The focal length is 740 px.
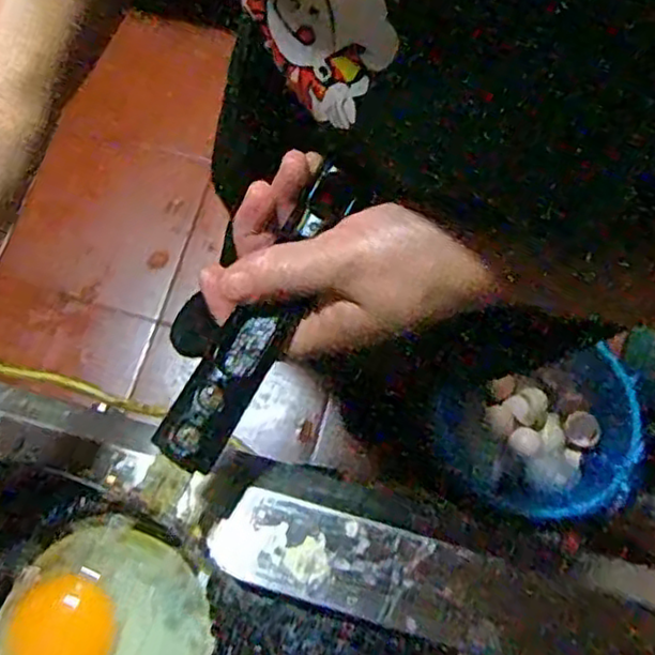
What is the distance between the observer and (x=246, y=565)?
343 millimetres

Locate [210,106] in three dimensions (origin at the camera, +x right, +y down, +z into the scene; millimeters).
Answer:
(-215, -404, 1293)

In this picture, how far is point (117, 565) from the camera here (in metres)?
0.321

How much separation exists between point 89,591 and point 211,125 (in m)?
1.093

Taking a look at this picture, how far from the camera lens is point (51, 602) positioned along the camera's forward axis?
31.7 cm

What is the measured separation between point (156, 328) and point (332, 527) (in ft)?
3.065

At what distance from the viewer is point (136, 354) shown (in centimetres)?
121.1

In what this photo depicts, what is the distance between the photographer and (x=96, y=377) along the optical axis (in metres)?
1.176

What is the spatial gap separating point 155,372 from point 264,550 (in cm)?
89.3

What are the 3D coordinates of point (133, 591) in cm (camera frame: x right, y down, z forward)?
(-8.2, 10.8, 32.0)

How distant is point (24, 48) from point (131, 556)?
21.0 centimetres

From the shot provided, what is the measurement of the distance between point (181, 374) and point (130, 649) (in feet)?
2.950

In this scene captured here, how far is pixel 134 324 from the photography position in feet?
4.019

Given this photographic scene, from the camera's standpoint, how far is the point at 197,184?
129.3cm

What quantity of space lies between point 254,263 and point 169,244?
101.0cm

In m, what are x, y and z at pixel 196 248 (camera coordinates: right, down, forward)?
(-0.233, -0.142, 1.279)

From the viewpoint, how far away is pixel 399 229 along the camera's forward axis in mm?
285

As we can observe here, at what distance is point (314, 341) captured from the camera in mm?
314
